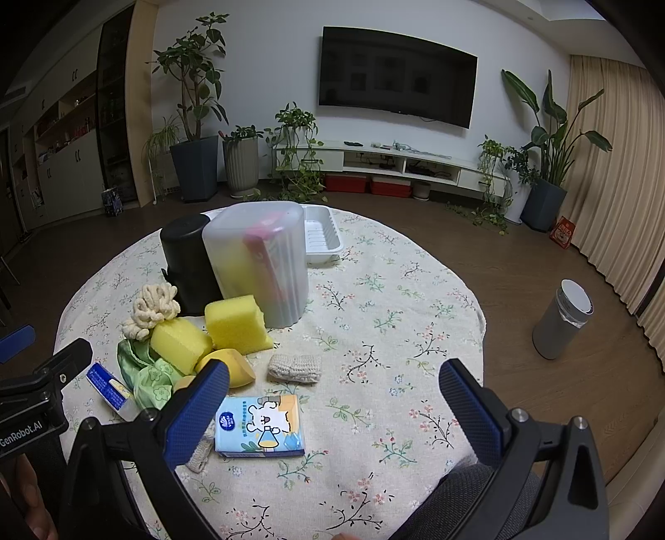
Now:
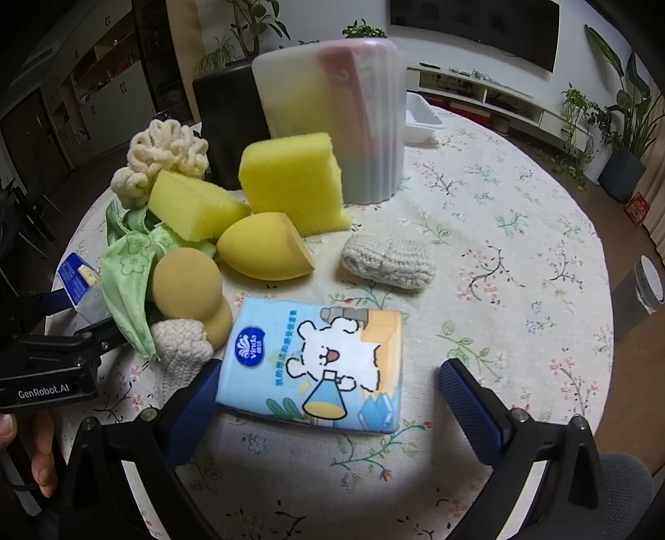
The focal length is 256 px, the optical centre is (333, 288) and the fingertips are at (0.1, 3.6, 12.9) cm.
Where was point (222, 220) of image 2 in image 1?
[200, 357]
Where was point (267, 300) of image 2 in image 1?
[231, 397]
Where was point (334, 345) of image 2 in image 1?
[266, 414]
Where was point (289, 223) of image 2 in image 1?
[238, 355]
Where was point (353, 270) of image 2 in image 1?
[275, 376]
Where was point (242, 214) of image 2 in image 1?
[210, 350]
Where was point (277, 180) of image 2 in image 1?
[227, 329]
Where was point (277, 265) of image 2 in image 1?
[235, 381]
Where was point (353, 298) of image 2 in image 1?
[278, 390]
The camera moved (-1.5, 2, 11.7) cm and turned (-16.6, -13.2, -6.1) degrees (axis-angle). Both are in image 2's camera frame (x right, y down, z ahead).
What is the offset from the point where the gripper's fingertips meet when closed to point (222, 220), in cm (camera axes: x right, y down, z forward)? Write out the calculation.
In image 1: (200, 357)
Lens distortion: too large to triangulate
Depth ~ 12.9 cm
Right of the camera ~ -6.2 cm
Down from the camera ~ -3.8 cm
Offset = (right, down, depth) - fingertips = (-6.2, -3.8, 12.9) - (0.1, 3.6, 12.9) = (-6.3, -7.4, 0.0) cm
Between the fingers? no
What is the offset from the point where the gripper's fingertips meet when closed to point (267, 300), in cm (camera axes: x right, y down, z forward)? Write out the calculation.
In image 1: (231, 397)
Lens distortion: too large to triangulate
Depth ~ 11.4 cm
Right of the camera = (x - centre x) * depth / focal length = (267 - 333) * 11.4 / 256 = -2.9 cm
Down from the camera = (y - centre y) * depth / focal length = (300 - 288) * 11.4 / 256 = 0.5 cm
Offset = (right, down, depth) - fingertips = (-2.9, 0.5, 11.4) - (0.1, 3.6, 12.9) = (-3.0, -3.1, -1.5) cm
Between the fingers? no
